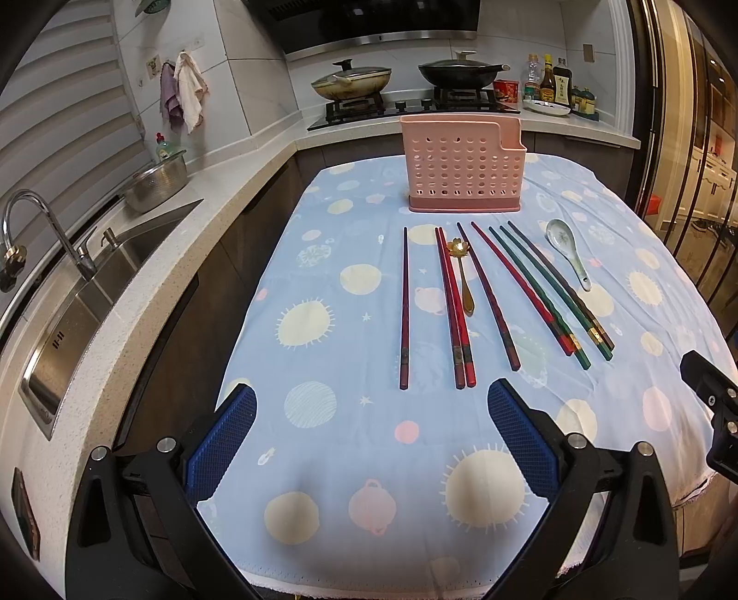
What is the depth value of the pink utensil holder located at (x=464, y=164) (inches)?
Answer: About 14.0 in.
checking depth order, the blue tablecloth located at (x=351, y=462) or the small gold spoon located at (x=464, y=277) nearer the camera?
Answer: Should be the blue tablecloth.
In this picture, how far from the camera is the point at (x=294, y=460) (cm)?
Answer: It's about 19.8 cm away.
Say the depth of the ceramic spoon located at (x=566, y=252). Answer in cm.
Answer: Around 31.3 cm.
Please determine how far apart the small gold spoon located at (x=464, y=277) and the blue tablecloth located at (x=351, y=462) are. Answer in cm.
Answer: 22.6 cm
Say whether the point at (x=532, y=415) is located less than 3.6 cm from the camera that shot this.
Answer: No.
